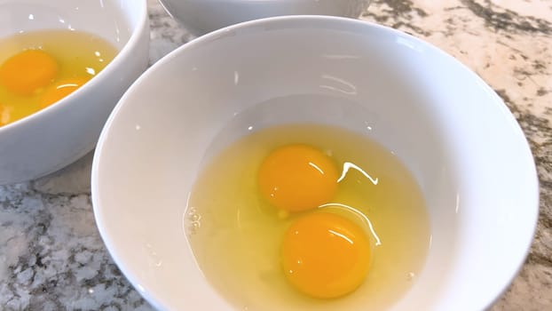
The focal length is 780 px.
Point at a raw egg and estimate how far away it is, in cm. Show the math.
Position in the image: (325, 255)
Edge pixels: (283, 243), (367, 267)
Span in the image = sqrt((367 - 283)^2 + (267 - 243)^2) = 87 px
True span ≈ 3.9 cm
Distance = focal length * true span / span in the image = 780 * 3.9 / 87 = 35.0 cm
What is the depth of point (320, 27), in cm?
35.0
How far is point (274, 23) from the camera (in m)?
0.349
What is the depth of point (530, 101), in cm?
39.7
